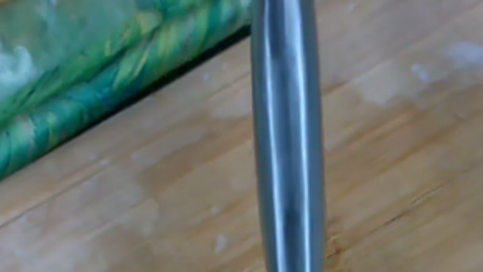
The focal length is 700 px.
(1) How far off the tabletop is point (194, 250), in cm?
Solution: 1.5 cm
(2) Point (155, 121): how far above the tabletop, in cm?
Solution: 1.6 cm
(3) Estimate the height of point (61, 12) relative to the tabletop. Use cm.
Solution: 0.0 cm
